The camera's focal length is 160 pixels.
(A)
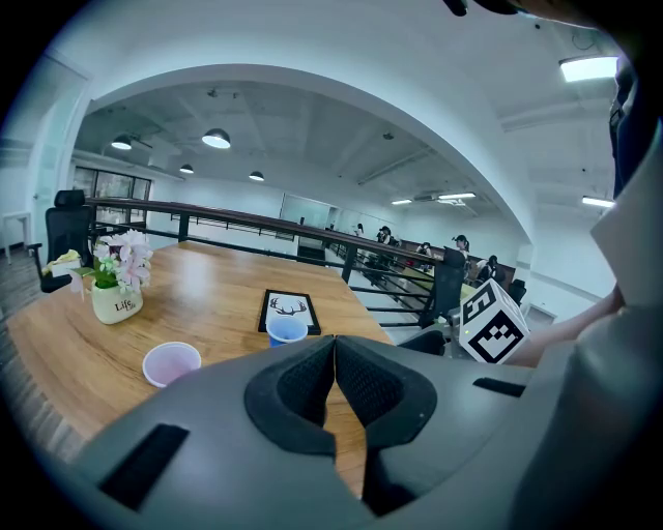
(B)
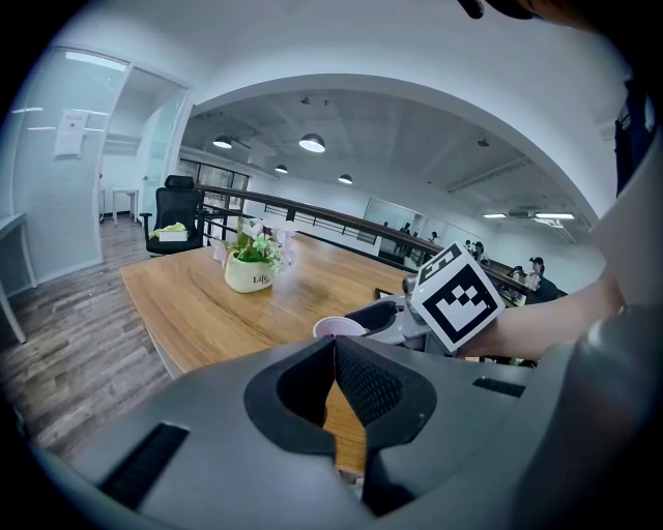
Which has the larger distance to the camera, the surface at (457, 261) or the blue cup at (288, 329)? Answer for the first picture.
surface at (457, 261)

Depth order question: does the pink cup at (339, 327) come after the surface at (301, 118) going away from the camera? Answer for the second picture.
no

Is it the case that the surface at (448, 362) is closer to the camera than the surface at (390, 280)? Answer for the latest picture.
yes

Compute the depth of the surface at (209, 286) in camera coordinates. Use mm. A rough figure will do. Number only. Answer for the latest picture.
322

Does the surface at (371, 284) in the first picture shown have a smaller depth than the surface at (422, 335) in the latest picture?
no

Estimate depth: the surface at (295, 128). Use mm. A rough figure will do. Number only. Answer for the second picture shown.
3771

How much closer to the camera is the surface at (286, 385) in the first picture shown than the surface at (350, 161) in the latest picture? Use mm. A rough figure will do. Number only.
5100

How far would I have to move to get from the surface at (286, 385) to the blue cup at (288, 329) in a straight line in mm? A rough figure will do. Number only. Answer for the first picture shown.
248

